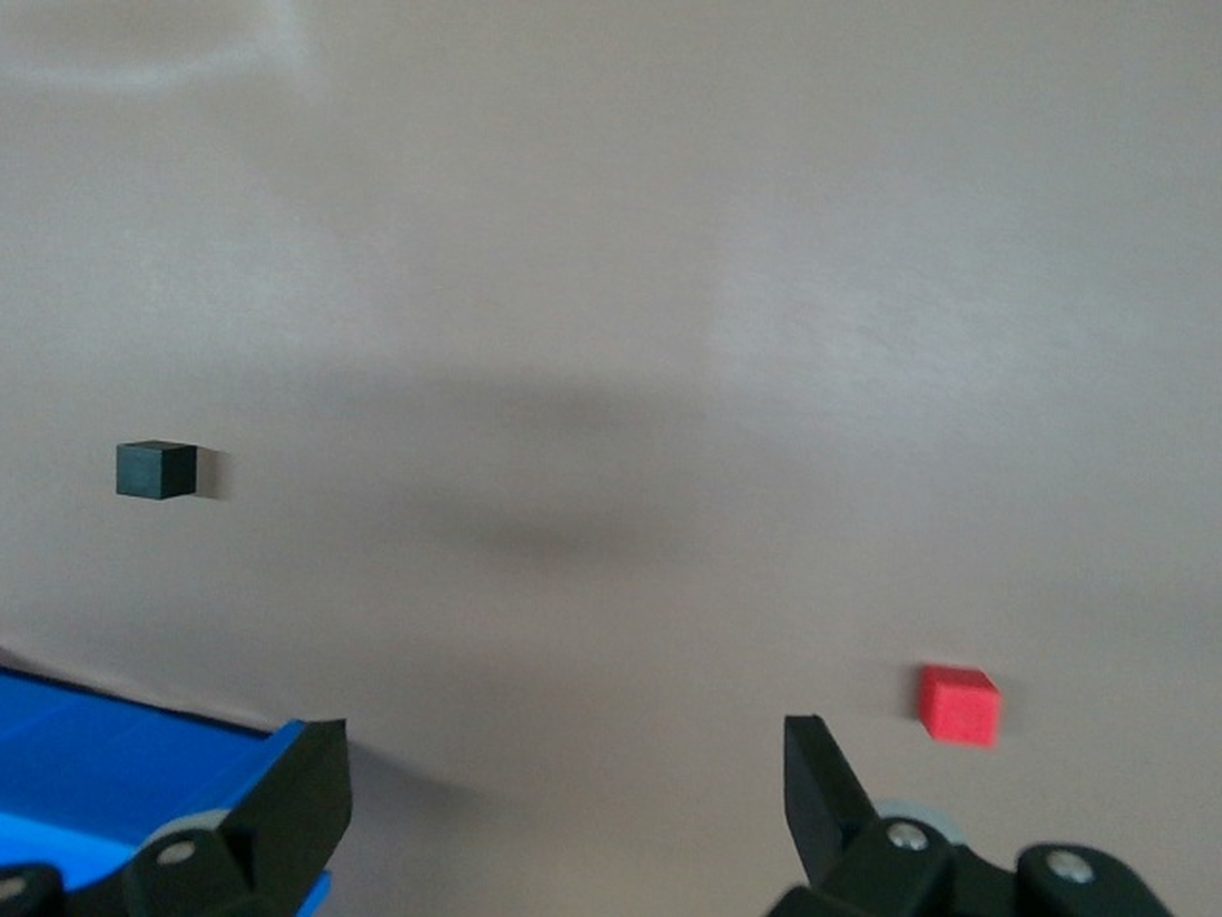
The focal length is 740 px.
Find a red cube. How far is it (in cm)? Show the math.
Pixel: (961, 702)
Endpoints: (955, 741), (964, 669)
Size in the image = √((964 − 955)² + (741 − 669)²) = 73 px
Actual size ≈ 4.3 cm
Depth = focal length × actual size / size in the image = 740 × 4.3 / 73 = 43.6 cm
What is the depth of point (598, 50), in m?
0.450
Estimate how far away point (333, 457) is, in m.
0.513
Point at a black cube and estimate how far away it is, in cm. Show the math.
Pixel: (155, 469)
Endpoints: (156, 442), (156, 499)
Size in the image = 499 − 442 = 57 px
Actual size ≈ 3.9 cm
Depth = focal length × actual size / size in the image = 740 × 3.9 / 57 = 50.6 cm
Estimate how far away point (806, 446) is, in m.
0.460
